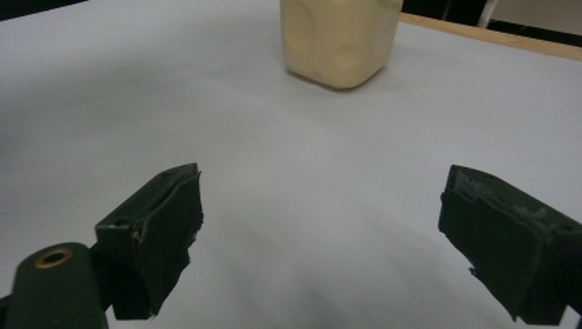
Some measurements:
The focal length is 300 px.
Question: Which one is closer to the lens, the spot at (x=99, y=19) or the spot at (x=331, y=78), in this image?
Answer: spot at (x=331, y=78)

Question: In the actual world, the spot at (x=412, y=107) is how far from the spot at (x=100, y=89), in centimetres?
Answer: 27.8

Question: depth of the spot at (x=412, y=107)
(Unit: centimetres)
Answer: 24.2

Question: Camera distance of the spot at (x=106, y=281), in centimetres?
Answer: 6.3

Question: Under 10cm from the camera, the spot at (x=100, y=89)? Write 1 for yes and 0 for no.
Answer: 0

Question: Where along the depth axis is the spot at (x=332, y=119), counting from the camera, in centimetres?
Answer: 23.3

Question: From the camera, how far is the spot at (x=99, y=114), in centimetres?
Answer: 24.7

